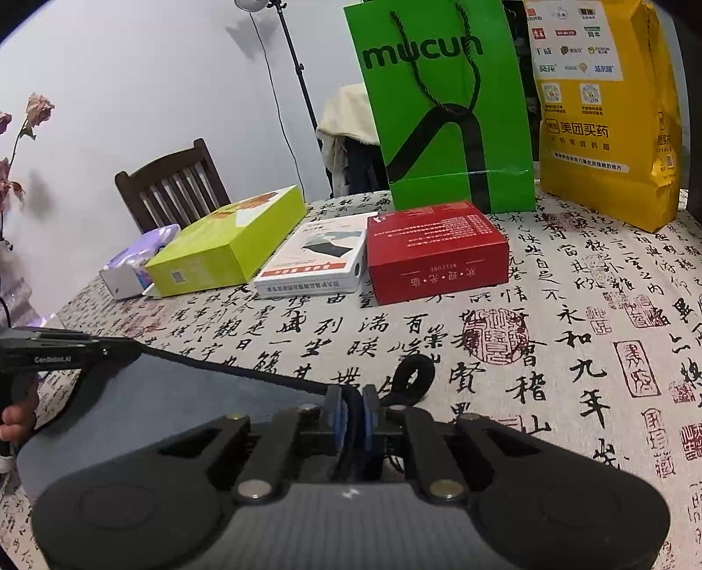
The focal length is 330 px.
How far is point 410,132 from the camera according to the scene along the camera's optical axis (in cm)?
31.3

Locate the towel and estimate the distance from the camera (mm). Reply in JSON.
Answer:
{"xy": [176, 395], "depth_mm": 192}

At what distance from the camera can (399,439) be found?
3.44 inches

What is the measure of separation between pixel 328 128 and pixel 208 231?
2.872 feet

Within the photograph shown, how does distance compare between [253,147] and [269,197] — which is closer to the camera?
[269,197]

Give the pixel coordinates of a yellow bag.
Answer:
[606,110]

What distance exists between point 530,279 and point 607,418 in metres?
0.133

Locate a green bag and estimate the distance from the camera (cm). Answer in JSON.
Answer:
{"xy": [443, 105], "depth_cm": 28.2}

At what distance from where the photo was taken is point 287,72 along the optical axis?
128.1cm

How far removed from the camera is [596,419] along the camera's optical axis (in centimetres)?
12.5

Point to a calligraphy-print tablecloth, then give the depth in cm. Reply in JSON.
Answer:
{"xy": [571, 329], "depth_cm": 17.7}

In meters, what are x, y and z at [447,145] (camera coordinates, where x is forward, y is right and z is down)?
(0.311, 0.104, -0.186)

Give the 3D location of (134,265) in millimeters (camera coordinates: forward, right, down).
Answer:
(397, -318, -75)

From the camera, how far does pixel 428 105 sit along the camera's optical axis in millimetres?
287

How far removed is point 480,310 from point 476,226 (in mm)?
75

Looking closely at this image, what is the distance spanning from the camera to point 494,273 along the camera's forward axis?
0.229m

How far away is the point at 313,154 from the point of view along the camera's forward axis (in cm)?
153.4

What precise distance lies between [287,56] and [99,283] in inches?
54.85

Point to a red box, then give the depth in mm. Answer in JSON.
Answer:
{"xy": [435, 250], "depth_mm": 228}

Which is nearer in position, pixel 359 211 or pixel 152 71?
pixel 359 211

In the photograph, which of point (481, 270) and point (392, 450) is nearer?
point (392, 450)

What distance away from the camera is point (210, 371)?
0.672 ft
